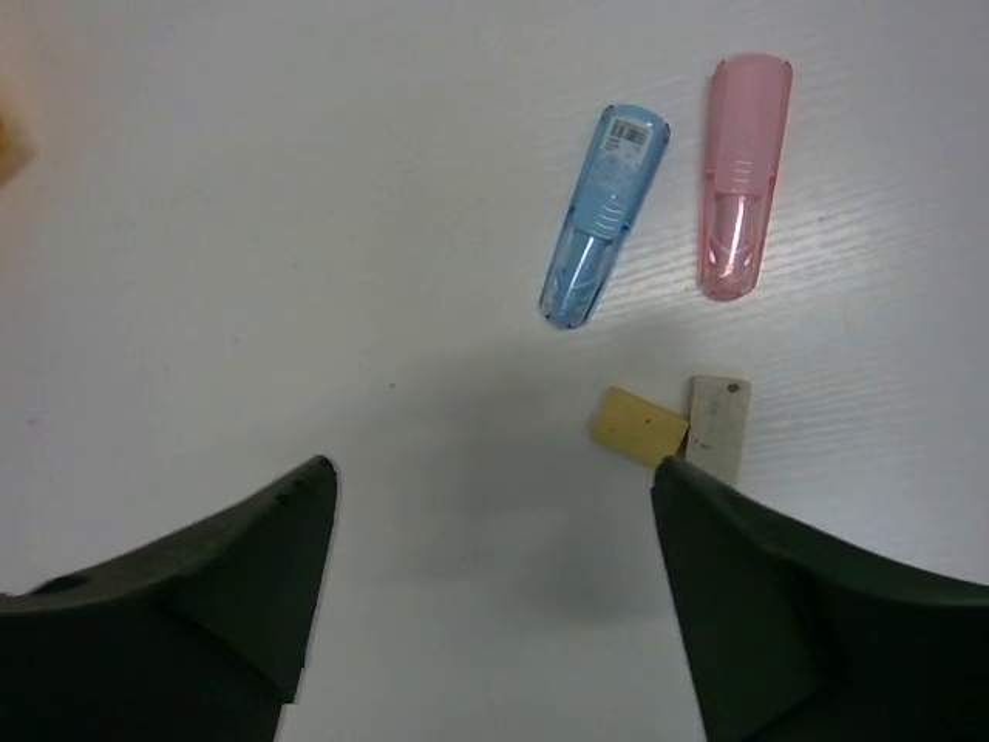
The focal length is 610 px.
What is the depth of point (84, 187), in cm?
28.6
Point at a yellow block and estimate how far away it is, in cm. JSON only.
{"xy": [643, 432], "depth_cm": 22.5}
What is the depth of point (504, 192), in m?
0.240
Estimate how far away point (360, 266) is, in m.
0.257
